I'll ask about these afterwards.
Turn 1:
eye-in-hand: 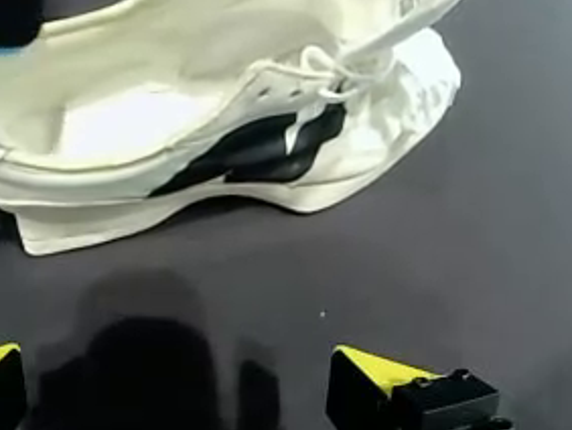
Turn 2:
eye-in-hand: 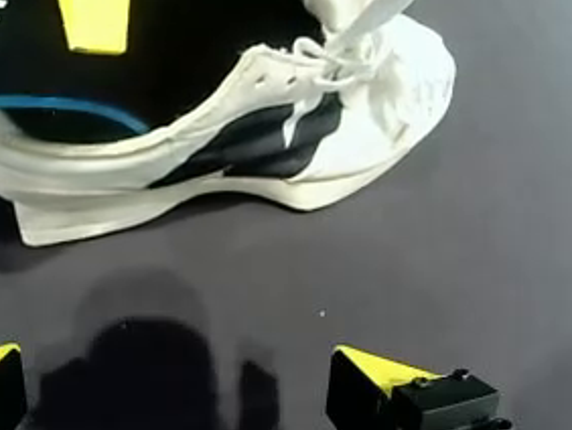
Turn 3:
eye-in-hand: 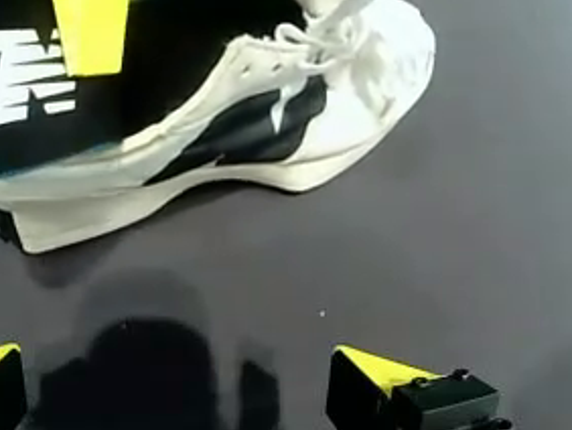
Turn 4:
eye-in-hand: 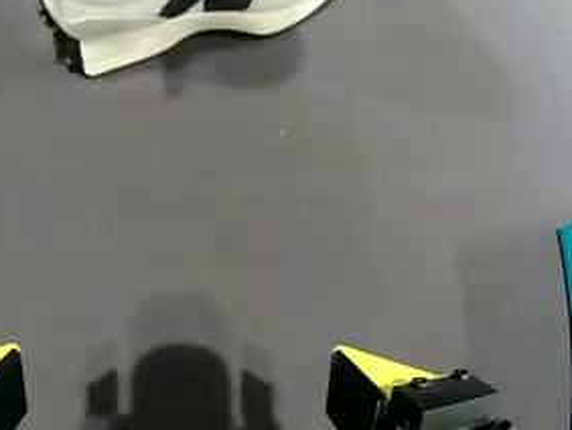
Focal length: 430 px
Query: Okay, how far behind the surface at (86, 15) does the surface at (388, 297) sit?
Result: 6.2 centimetres
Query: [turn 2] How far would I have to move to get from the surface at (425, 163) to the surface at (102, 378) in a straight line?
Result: 24.5 centimetres
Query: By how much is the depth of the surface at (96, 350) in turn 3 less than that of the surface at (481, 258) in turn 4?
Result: 15.0 centimetres
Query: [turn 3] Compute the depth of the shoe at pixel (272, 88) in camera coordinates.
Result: 15.5 centimetres
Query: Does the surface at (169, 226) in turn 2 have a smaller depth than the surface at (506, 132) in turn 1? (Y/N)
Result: Y
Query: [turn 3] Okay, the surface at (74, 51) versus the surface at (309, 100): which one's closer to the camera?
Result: the surface at (74, 51)
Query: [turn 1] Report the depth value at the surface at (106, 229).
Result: 20.5 centimetres
